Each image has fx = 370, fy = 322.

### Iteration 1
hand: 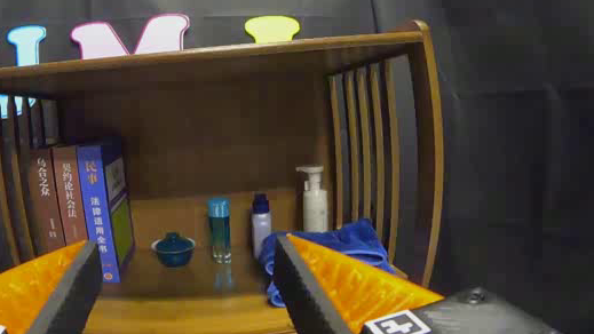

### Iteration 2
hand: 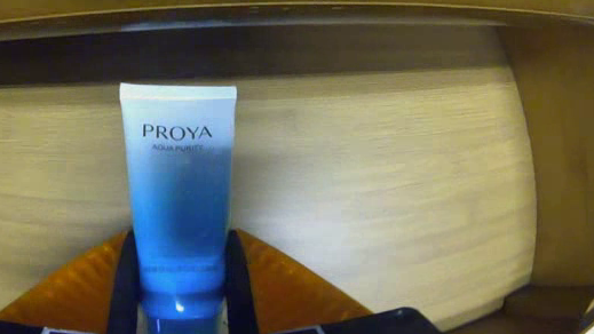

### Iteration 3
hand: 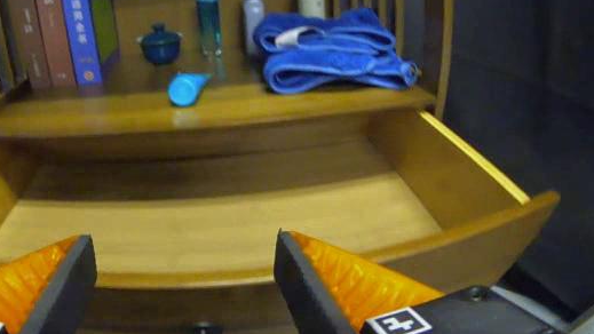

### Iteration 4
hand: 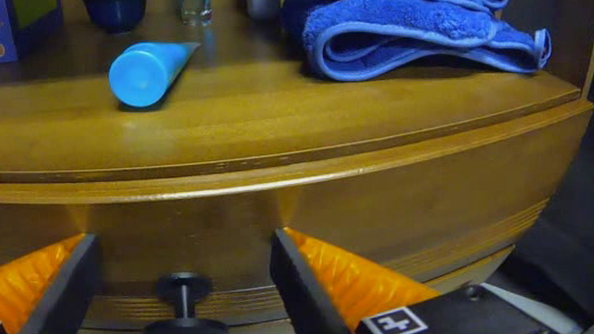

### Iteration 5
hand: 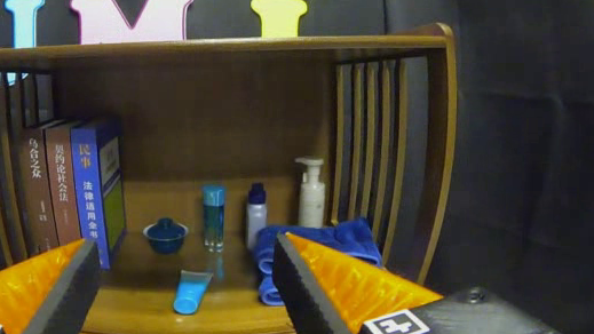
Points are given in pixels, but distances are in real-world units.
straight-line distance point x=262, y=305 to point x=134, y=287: 7.3 inches
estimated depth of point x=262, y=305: 19.1 inches
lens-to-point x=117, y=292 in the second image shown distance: 3.8 inches
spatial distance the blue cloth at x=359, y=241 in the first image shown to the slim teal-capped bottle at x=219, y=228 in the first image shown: 9.3 inches
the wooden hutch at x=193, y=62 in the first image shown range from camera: 13.7 inches
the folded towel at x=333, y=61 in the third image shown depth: 15.5 inches
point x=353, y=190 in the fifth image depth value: 25.9 inches
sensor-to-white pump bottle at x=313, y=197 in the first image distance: 26.4 inches
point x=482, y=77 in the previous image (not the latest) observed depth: 8.4 inches
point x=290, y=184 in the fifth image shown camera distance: 28.7 inches
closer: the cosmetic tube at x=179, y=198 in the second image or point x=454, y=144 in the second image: the cosmetic tube at x=179, y=198 in the second image
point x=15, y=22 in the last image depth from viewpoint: 29.6 inches
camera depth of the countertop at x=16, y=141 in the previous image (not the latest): 5.5 inches
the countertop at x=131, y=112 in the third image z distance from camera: 14.7 inches
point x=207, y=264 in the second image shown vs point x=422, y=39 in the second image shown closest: point x=207, y=264 in the second image shown
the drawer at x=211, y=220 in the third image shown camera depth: 15.7 inches
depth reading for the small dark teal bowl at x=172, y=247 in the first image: 23.8 inches
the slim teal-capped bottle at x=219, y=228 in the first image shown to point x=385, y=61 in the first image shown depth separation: 4.9 inches
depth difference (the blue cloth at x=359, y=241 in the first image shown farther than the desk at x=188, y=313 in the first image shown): 3.6 inches
